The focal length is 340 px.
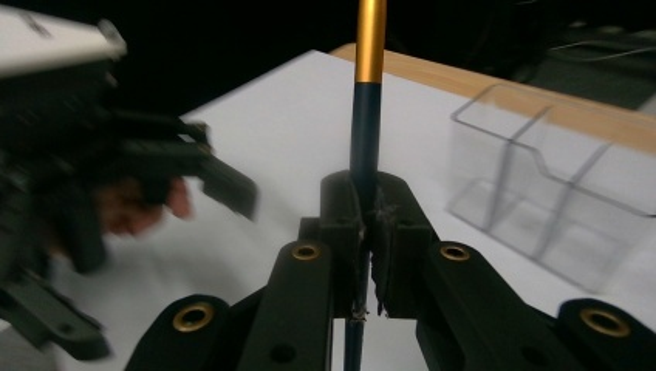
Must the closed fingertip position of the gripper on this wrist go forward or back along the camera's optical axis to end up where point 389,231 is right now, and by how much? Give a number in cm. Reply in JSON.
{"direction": "back", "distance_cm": 3.5}

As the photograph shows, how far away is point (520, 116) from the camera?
258 millimetres

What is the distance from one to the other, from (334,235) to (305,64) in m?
0.571

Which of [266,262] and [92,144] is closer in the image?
[92,144]

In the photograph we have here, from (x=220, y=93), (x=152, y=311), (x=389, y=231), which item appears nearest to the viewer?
(x=389, y=231)

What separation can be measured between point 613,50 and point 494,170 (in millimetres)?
1927

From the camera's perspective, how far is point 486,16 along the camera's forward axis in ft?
4.479

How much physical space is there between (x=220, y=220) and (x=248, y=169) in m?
0.080

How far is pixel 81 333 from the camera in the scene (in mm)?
118

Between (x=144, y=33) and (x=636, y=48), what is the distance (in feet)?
6.677

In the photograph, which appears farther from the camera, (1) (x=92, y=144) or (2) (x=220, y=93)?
(2) (x=220, y=93)

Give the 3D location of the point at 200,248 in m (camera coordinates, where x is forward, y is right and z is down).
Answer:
(0.332, -0.125, 0.062)

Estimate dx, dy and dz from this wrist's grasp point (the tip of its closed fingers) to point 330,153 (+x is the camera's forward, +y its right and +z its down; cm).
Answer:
(29.0, -0.5, -4.4)

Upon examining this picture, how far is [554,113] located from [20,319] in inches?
12.44

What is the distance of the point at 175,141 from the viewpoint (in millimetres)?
202

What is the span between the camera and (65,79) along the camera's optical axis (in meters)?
0.163

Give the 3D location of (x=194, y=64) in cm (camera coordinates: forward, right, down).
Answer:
(95.1, -37.8, -34.4)

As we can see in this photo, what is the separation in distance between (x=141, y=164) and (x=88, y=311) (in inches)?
8.04

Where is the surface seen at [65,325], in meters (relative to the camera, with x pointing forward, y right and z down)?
(0.119, -0.094, 0.050)

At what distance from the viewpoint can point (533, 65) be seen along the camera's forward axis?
1595mm

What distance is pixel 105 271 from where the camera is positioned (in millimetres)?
332

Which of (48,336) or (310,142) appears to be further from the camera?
(310,142)

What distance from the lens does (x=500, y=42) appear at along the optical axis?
142.3 cm

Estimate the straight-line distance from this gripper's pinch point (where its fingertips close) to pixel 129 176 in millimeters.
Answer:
147

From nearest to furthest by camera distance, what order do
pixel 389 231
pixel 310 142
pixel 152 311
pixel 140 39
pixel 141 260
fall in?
pixel 389 231 < pixel 152 311 < pixel 141 260 < pixel 310 142 < pixel 140 39

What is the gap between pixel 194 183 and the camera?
0.408m

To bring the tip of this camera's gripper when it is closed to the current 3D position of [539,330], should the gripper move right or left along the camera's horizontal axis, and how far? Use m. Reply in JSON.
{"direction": "right", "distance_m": 0.023}
